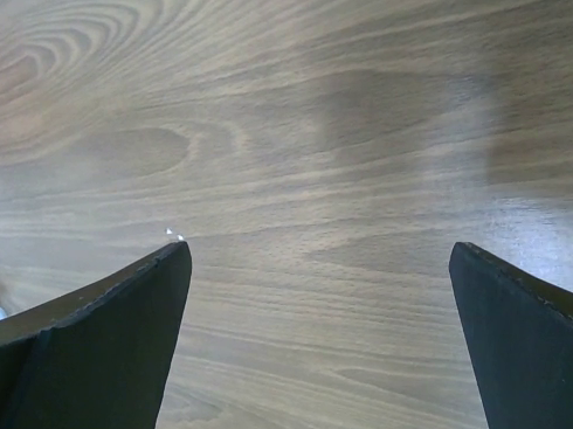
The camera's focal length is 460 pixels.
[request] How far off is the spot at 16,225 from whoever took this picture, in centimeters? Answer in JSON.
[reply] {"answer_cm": 43.1}
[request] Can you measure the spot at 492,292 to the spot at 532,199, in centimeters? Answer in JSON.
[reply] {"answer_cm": 6.1}
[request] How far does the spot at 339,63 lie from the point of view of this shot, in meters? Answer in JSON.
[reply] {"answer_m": 0.181}
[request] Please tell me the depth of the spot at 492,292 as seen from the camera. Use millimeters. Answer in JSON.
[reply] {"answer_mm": 111}
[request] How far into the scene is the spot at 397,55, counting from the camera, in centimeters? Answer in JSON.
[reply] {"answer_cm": 16.6}
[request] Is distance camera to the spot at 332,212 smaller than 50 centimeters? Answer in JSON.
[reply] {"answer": true}
